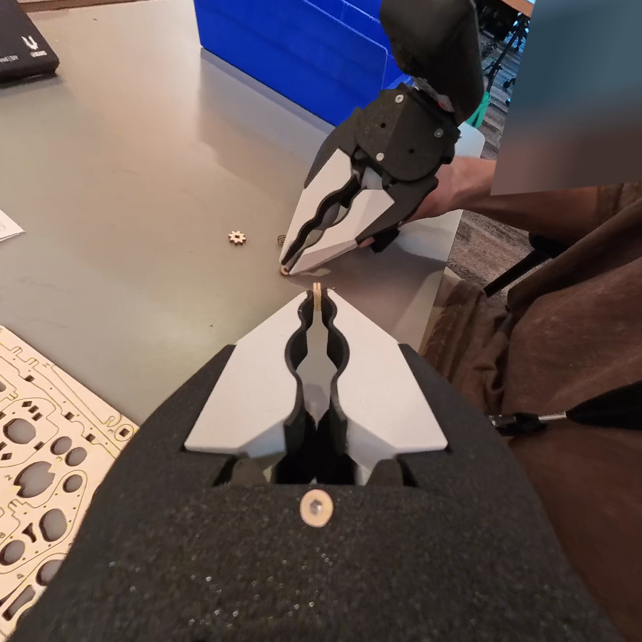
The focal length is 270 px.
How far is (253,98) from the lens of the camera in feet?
1.212

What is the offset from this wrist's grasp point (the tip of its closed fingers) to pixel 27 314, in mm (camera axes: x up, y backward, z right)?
(-10, -21, -189)

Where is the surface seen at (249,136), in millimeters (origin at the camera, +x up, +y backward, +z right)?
(223, -327, -87)

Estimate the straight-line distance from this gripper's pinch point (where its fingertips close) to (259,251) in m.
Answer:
0.124

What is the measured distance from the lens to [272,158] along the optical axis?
0.320 m

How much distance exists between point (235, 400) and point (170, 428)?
0.017 m

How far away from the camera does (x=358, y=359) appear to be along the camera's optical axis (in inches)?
3.55

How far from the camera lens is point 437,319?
1.143 ft

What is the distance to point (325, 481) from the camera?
0.176 meters

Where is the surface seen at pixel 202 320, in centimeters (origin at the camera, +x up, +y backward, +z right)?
(0.0, -20.4, -9.0)

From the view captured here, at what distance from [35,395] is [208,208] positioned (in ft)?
0.621

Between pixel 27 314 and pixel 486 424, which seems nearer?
pixel 486 424

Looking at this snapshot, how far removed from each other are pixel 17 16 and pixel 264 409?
1.434 ft

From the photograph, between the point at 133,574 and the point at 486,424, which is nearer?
the point at 133,574

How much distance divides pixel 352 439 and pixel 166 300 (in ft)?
0.617

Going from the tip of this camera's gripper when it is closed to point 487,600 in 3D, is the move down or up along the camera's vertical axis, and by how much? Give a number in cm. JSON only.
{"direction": "down", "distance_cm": 5.6}

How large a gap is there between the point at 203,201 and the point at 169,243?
61 millimetres

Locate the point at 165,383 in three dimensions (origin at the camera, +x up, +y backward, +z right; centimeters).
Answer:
(-4.1, -17.7, -10.3)

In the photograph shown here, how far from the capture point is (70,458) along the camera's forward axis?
0.482ft

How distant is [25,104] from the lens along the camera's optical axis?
0.254 m

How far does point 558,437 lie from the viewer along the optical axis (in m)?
0.174

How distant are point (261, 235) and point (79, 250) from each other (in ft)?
0.461

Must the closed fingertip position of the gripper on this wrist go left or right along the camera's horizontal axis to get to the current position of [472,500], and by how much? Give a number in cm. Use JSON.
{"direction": "right", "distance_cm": 3.1}

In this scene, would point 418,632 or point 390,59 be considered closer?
point 418,632

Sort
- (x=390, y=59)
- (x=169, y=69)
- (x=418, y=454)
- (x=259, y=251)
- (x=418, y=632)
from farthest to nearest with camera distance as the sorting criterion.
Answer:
(x=390, y=59) > (x=169, y=69) > (x=259, y=251) > (x=418, y=454) > (x=418, y=632)

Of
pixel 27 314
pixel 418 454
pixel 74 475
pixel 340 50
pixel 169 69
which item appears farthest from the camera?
pixel 169 69

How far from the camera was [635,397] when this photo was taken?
14.6cm
